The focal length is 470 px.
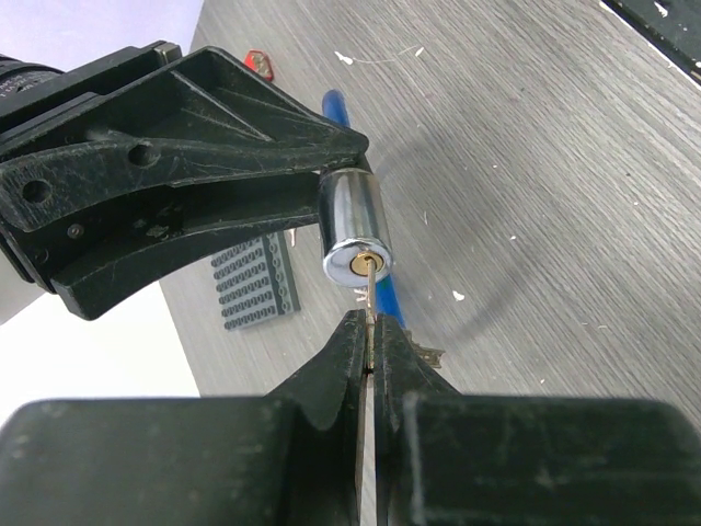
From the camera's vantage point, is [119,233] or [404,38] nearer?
[119,233]

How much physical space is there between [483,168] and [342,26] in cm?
19.8

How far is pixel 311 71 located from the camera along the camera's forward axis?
45.4 cm

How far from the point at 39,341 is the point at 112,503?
0.818m

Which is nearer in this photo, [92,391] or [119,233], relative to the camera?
[119,233]

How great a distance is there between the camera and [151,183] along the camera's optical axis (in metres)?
0.167

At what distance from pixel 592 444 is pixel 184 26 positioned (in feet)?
2.421

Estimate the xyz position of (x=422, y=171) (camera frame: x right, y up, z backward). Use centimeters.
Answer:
(5.5, 7.0, -36.1)

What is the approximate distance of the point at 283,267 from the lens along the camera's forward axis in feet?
1.671

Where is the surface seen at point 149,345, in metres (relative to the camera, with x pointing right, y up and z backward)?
(-0.327, -0.135, -0.788)

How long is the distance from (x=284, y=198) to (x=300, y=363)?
0.347 metres

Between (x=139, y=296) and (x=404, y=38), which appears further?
(x=139, y=296)

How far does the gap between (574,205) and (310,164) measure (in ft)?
0.579

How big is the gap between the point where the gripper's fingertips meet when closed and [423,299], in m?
0.231

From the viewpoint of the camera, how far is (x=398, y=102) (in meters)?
0.374

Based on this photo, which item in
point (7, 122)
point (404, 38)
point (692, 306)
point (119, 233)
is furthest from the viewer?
point (404, 38)

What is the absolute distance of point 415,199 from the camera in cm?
36.9

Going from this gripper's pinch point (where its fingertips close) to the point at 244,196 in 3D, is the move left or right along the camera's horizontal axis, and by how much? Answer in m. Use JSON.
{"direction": "left", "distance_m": 0.049}

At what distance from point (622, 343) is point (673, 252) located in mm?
58

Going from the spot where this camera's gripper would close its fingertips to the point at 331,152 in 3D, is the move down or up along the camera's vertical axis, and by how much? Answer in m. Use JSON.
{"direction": "up", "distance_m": 0.060}

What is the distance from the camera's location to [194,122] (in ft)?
0.612

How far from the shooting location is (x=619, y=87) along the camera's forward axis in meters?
0.249

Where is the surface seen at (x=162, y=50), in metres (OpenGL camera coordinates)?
(-0.075, 0.085, -0.193)

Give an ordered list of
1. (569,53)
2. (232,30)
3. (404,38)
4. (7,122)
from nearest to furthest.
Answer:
1. (7,122)
2. (569,53)
3. (404,38)
4. (232,30)

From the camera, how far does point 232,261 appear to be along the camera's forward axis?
573 millimetres

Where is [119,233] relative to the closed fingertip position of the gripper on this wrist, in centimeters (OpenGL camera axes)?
(-9.6, 3.0, -4.2)

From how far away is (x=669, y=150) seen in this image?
0.233 m
